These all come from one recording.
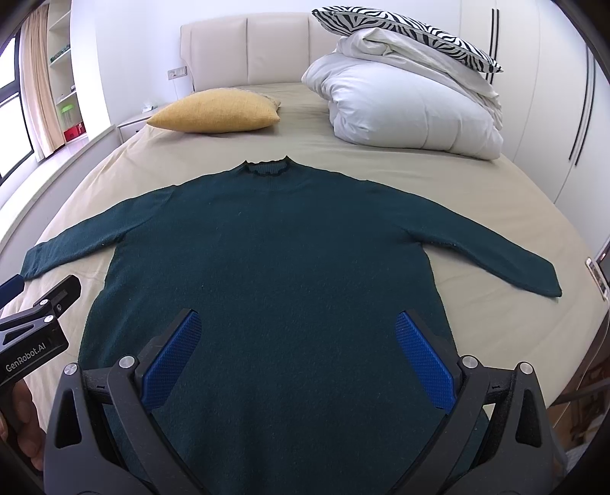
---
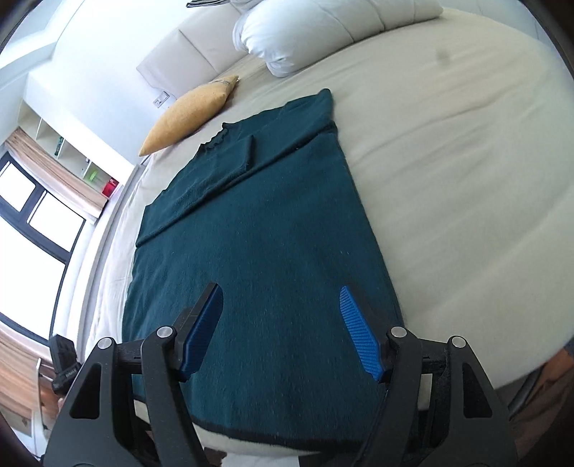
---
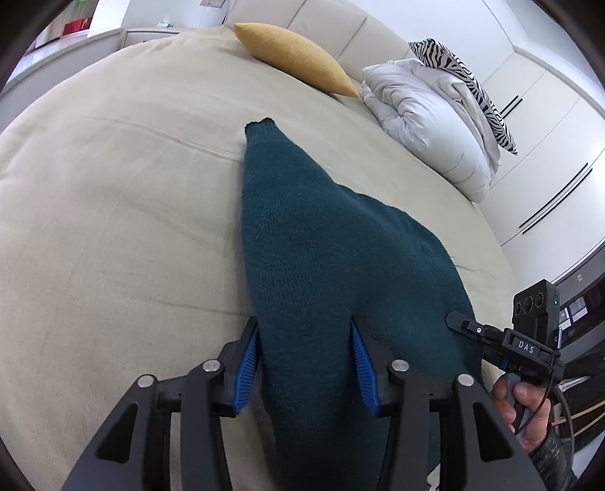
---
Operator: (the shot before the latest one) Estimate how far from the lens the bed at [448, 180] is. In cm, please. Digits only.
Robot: 16.5
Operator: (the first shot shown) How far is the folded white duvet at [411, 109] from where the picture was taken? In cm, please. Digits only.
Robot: 46.9
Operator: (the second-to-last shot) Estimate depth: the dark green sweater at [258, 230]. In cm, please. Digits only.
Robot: 26.7
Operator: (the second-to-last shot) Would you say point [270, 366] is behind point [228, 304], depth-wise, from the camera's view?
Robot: no
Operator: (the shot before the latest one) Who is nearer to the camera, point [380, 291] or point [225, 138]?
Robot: point [380, 291]
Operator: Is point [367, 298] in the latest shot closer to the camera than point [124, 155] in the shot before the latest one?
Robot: yes
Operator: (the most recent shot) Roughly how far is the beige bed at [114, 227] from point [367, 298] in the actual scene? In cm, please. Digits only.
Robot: 15.5
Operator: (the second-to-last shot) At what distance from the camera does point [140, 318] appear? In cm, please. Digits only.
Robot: 33.4
